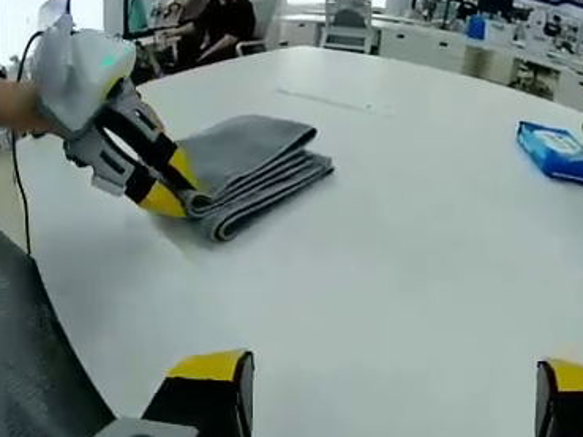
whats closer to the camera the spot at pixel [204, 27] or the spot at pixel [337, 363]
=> The closer one is the spot at pixel [337, 363].
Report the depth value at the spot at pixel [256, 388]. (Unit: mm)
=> Its depth is about 187 millimetres.
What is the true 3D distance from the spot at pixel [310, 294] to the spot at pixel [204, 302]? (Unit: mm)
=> Roughly 82 millimetres.
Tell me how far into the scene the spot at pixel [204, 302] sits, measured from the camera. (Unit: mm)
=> 246 millimetres.
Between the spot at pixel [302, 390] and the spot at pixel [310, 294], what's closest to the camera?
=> The spot at pixel [302, 390].
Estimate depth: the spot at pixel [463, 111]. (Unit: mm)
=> Its depth is about 604 millimetres.
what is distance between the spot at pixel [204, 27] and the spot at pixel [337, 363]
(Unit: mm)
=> It's about 2410 millimetres.
